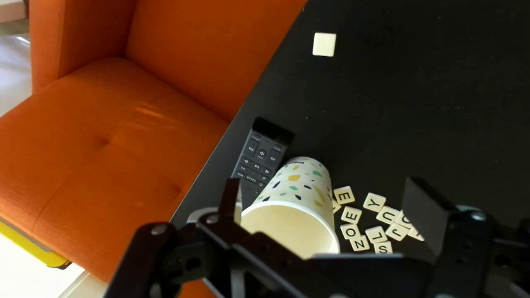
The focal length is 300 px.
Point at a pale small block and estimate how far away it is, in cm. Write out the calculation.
Pixel: (324, 39)
Edge pixels: (323, 56), (325, 33)
Apparent size = √((325 - 323)² + (56 - 33)²) = 23 px
Actual size ≈ 2.0 cm
Depth = focal length × actual size / apparent size = 300 × 2.0 / 23 = 26.1 cm
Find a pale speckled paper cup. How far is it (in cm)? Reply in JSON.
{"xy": [275, 218], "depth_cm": 30.3}
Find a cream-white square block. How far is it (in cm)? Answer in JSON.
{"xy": [387, 215], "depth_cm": 33.2}
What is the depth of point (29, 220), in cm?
58.3
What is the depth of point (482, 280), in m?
0.075
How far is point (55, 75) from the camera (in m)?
0.707
